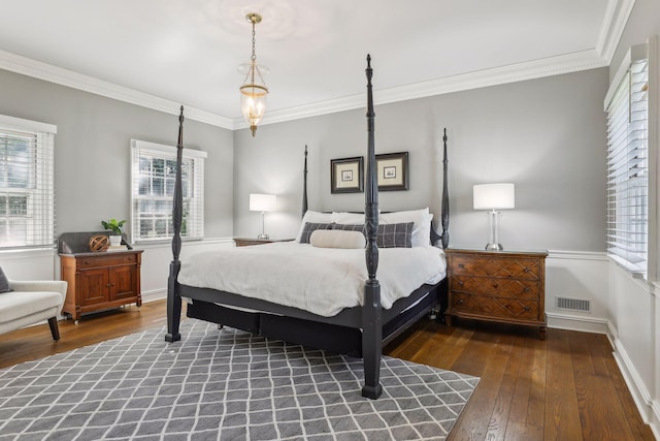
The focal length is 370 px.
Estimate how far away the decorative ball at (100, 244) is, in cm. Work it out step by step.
Opposite edges: (88, 243), (110, 243)
Physical size: about 24.6 cm
Apparent size = 110 - 88 = 22 px
Distance = focal length * physical size / apparent size = 370 * 24.6 / 22 = 413.7 cm
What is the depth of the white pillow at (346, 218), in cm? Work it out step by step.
Opposite edges: (331, 218), (364, 218)
Physical size: about 40.9 cm
Apparent size = 364 - 331 = 33 px
Distance = focal length * physical size / apparent size = 370 * 40.9 / 33 = 458.6 cm
